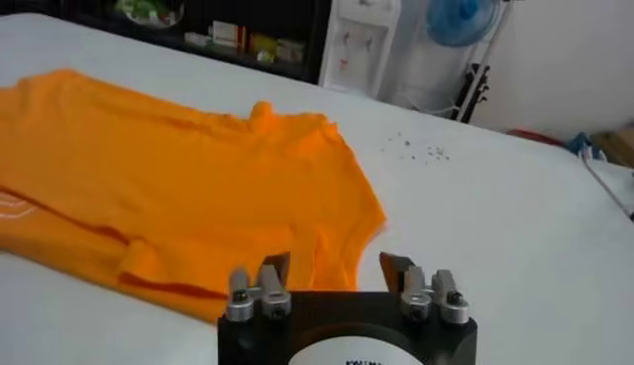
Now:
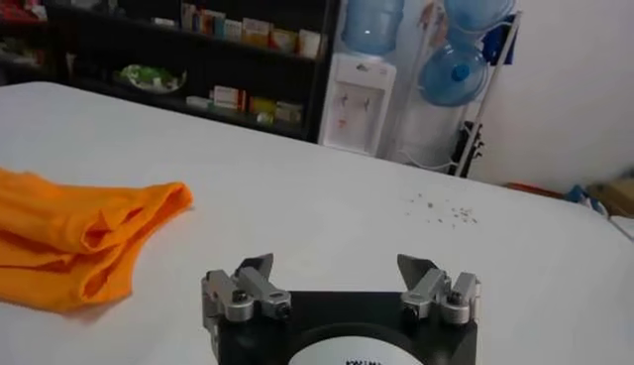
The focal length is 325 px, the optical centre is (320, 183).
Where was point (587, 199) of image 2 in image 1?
[589, 148]
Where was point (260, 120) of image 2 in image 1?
[260, 59]
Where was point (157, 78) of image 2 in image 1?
[153, 12]
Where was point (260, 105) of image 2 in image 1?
[260, 43]
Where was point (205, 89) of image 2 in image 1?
[204, 25]
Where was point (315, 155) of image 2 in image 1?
[303, 93]
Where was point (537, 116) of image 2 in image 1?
[548, 59]
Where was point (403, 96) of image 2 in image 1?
[409, 35]
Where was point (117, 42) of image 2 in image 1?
out of view
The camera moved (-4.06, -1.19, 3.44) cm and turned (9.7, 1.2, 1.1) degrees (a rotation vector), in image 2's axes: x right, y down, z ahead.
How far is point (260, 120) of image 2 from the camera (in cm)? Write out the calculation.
Match in image 1: (260, 59)
Lens distortion: small
Without the rotation = (260, 59) rotated by (-9.7, -1.2, -1.1) degrees = (254, 120)
Parallax in x = 254 − 260 = -6 px, too small to triangulate
Depth ≈ 176.0 cm
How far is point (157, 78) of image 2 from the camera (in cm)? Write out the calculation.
Match in image 1: (153, 12)
Lens distortion: small
Without the rotation = (153, 12) rotated by (-9.7, -1.2, -1.1) degrees = (154, 79)
Parallax in x = 154 − 157 = -3 px, too small to triangulate
Depth ≈ 175.4 cm
